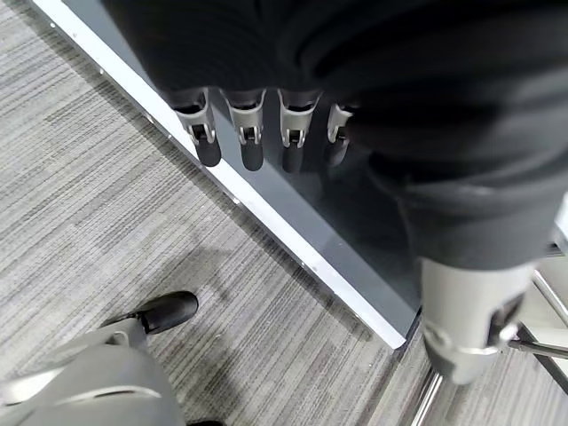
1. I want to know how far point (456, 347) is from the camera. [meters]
It's 0.071 m away.
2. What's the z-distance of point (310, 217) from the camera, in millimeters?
Approximately 562 mm.
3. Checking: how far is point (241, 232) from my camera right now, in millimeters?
662 mm or so.
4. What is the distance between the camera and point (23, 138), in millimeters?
Roughly 534 mm from the viewpoint.
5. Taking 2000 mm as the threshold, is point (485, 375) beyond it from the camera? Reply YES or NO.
NO.
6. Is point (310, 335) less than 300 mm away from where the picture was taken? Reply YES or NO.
NO.
